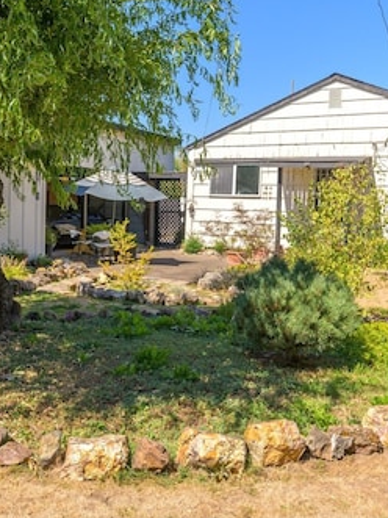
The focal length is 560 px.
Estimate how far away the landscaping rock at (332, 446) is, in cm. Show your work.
Opposite edges: (305, 442), (352, 447)
Real span ≈ 30.6 cm
Apparent span = sqrt((352 - 305)^2 + (447 - 442)^2) = 47 px
Distance from the camera = focal length * real span / apparent span = 560 * 30.6 / 47 = 364.6 cm
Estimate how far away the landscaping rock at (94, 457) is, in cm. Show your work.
Opposite edges: (63, 460), (129, 454)
Real span ≈ 38.9 cm
Apparent span = sqrt((129 - 63)^2 + (460 - 454)^2) = 66 px
Distance from the camera = focal length * real span / apparent span = 560 * 38.9 / 66 = 330.1 cm
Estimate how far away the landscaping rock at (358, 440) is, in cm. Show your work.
Opposite edges: (328, 428), (382, 449)
Real span ≈ 37.9 cm
Apparent span = sqrt((382 - 328)^2 + (449 - 428)^2) = 58 px
Distance from the camera = focal length * real span / apparent span = 560 * 37.9 / 58 = 365.9 cm
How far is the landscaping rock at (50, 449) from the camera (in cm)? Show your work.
Opposite edges: (58, 430), (41, 468)
Real span ≈ 25.5 cm
Apparent span = sqrt((58 - 41)^2 + (468 - 430)^2) = 42 px
Distance from the camera = focal length * real span / apparent span = 560 * 25.5 / 42 = 340.0 cm
